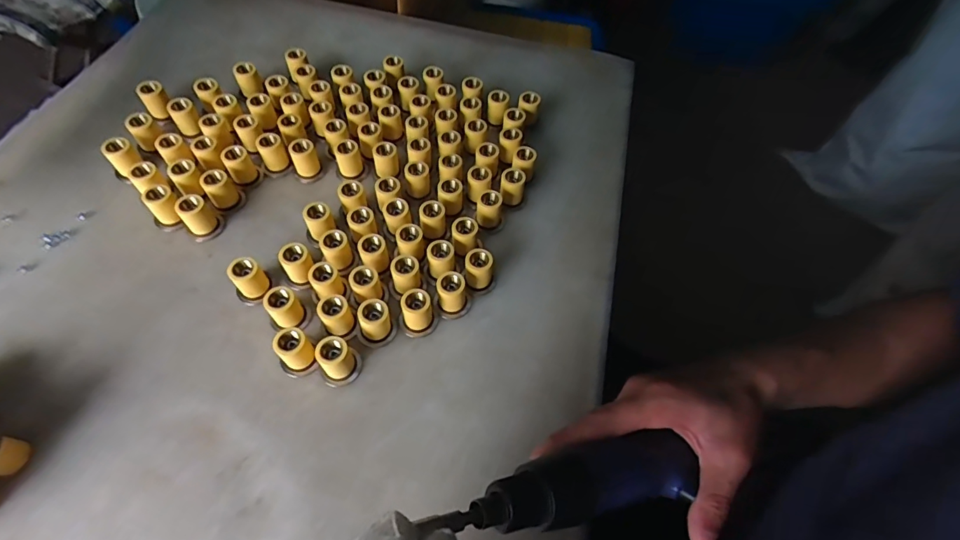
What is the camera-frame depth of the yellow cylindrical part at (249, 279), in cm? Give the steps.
Edge pixels: (237, 258), (260, 299)
Physical size across the line of sight ≈ 3.8 cm
Size in pixels = √((260 − 237)² + (299 − 258)²) = 47 px
Focal length ≈ 450 px
Distance = focal length × physical size ÷ size in pixels = 450 × 3.8 ÷ 47 = 36.4 cm
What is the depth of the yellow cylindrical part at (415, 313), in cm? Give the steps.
Edge pixels: (417, 288), (417, 333)
Physical size across the line of sight ≈ 3.5 cm
Size in pixels = 333 − 288 = 45 px
Distance = focal length × physical size ÷ size in pixels = 450 × 3.5 ÷ 45 = 35.0 cm
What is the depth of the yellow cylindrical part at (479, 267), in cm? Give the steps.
Edge pixels: (479, 248), (479, 291)
Physical size across the line of sight ≈ 3.6 cm
Size in pixels = 291 − 248 = 43 px
Distance = focal length × physical size ÷ size in pixels = 450 × 3.6 ÷ 43 = 37.7 cm
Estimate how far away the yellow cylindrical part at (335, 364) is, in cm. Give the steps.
Edge pixels: (335, 335), (335, 386)
Physical size across the line of sight ≈ 3.7 cm
Size in pixels = 386 − 335 = 51 px
Distance = focal length × physical size ÷ size in pixels = 450 × 3.7 ÷ 51 = 32.6 cm
